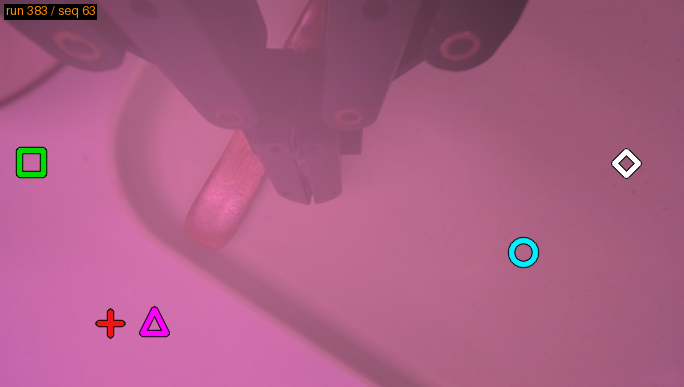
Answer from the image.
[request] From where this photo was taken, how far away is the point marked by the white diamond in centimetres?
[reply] ~11.0cm.
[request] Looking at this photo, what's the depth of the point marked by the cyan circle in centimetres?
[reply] ~11.8cm.
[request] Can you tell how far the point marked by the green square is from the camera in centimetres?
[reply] ~12.2cm.
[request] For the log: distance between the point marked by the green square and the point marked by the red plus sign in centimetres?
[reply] ~6.6cm.
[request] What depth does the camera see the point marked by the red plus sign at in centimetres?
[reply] ~13.6cm.
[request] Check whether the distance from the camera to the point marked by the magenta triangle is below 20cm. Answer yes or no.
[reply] Yes.
